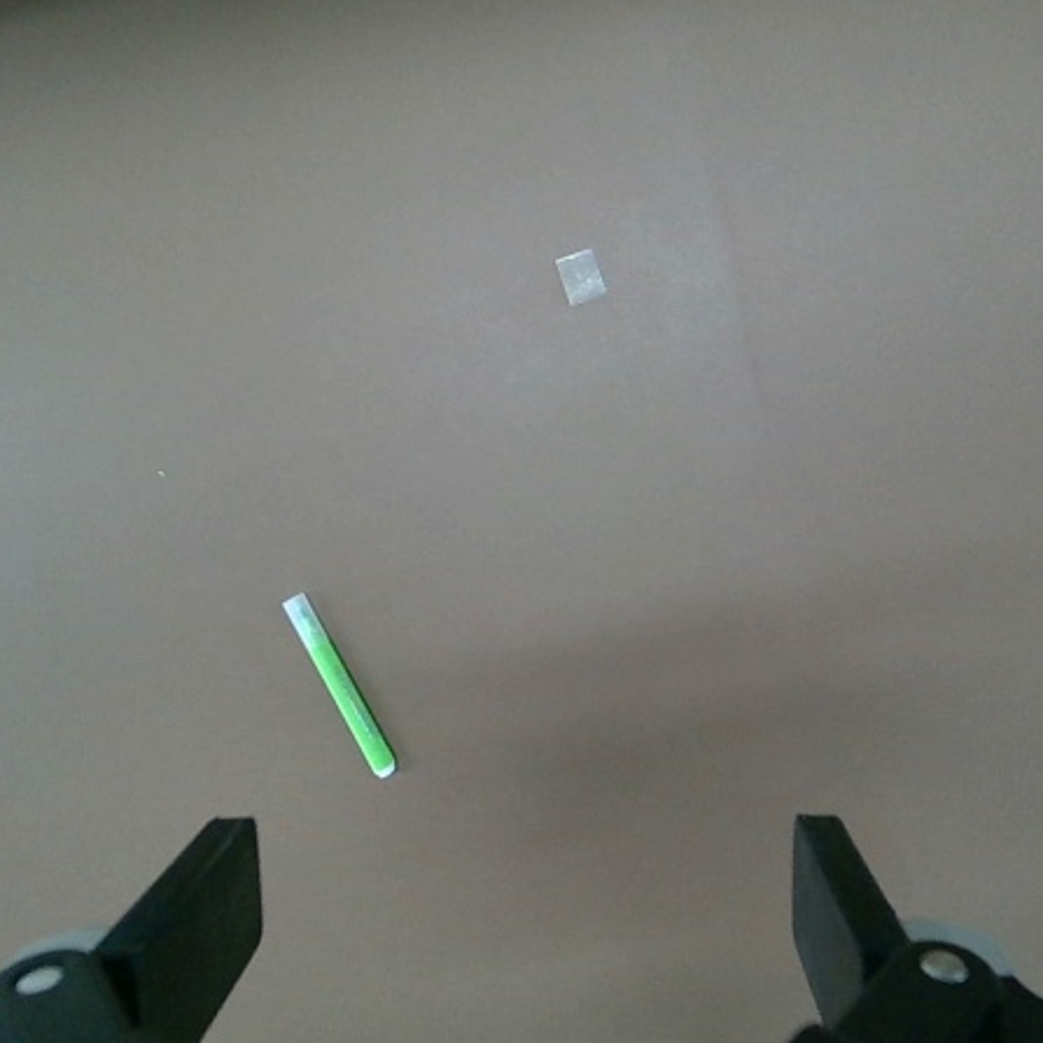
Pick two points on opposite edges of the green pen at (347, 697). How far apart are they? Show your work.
Real size ≈ 12.9 cm
Endpoints: (294, 599), (389, 773)
Apparent size = √((389 - 294)² + (773 - 599)²) = 198 px
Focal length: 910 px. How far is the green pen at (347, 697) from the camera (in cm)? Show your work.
Distance = focal length · real size / apparent size = 910 · 12.9 / 198 = 59.3 cm
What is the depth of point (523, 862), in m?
0.59
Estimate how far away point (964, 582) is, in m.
0.56
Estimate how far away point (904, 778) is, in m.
0.57
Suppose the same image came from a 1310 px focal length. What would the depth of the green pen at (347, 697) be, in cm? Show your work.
Distance = focal length · real size / apparent size = 1310 · 12.9 / 198 = 85.3 cm
